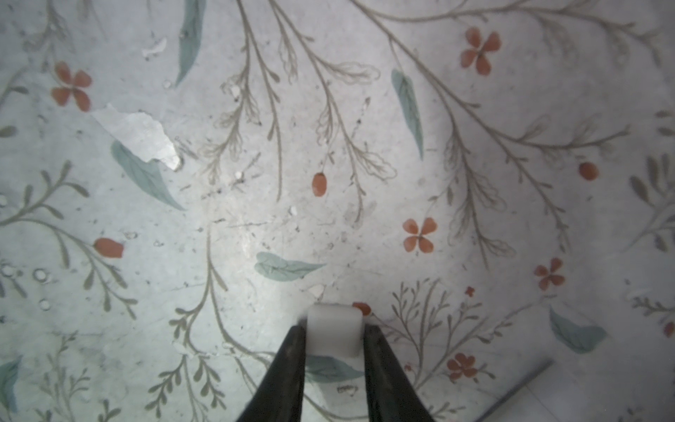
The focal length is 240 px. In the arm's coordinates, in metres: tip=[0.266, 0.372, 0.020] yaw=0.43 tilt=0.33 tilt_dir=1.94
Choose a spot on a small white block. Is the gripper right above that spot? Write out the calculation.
Small white block: at (333, 322)
Where the gripper would land: (336, 341)
Gap right in the picture ≈ -0.002 m
Gap up in the picture ≈ 0.008 m
Picture right, in the arm's axes = (cos(yaw), sin(yaw)) = (cos(0.43), sin(0.43)) = (0.909, 0.417)
Picture up, in the arm's axes = (-sin(yaw), cos(yaw)) = (-0.417, 0.909)
Move = gap right × picture right + gap up × picture up = -0.002 × (0.909, 0.417) + 0.008 × (-0.417, 0.909) = (-0.005, 0.006) m
Target = tip + move = (0.266, 0.372) + (-0.005, 0.006) = (0.261, 0.378) m
Length of the move = √((-0.005)² + 0.006²) = 0.008 m
Lined up (within 0.02 m)? 0.008 < 0.02, so yes
